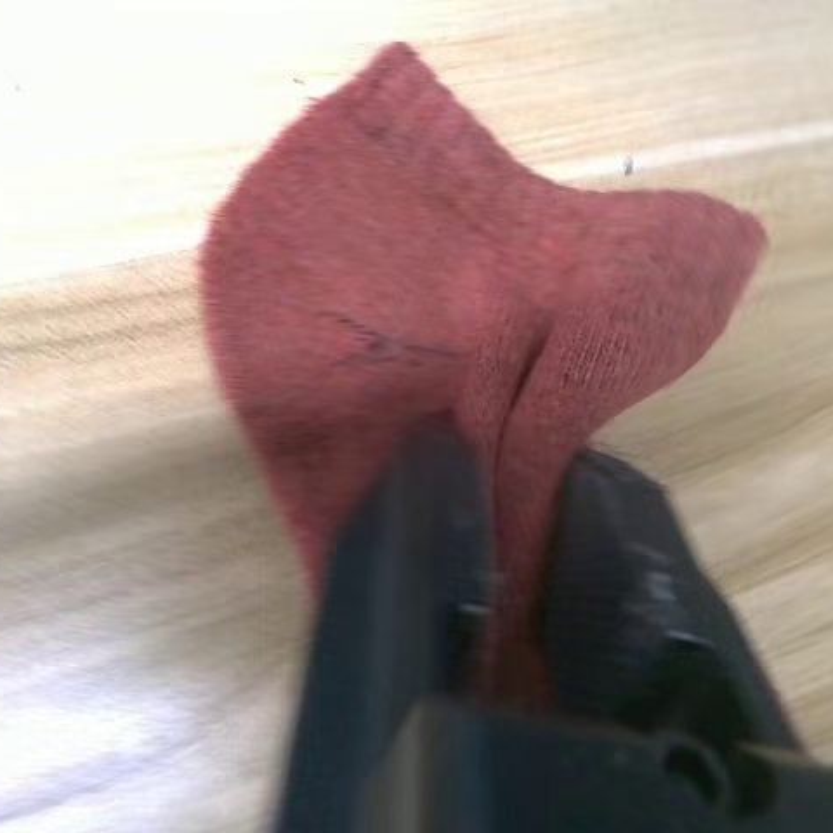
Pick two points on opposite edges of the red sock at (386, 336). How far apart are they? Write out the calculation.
Physical size ≈ 6.2 cm
Edge pixels: (206, 245), (586, 438)
Apparent size = √((586 - 206)² + (438 - 245)²) = 426 px
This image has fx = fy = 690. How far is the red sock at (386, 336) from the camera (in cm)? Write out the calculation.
Distance from the camera = focal length · physical size / apparent size = 690 · 6.2 / 426 = 10.0 cm
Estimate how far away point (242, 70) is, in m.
0.11
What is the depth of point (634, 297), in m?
0.10
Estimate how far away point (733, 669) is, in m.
0.06
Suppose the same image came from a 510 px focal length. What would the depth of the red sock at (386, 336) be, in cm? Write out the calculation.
Distance from the camera = focal length · physical size / apparent size = 510 · 6.2 / 426 = 7.4 cm
